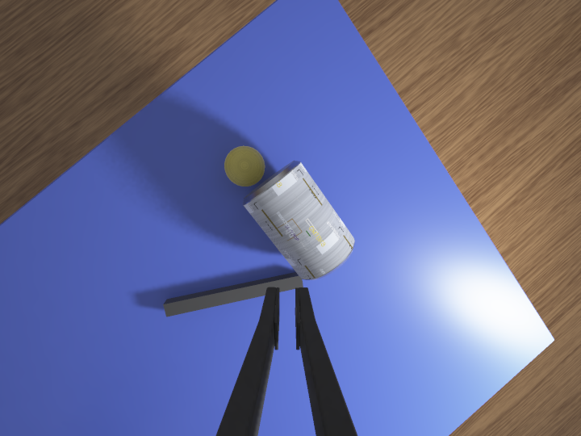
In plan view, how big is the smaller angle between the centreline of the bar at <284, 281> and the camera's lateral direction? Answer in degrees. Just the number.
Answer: 9
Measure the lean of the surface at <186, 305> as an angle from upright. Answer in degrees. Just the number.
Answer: 90
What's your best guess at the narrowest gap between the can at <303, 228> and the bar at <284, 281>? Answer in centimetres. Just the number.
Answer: 1
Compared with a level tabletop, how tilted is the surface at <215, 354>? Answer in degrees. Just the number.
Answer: 0
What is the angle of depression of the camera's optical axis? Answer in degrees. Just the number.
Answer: 78
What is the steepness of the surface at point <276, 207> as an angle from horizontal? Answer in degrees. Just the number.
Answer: 19
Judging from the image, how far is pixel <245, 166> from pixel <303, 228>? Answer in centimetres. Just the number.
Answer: 8
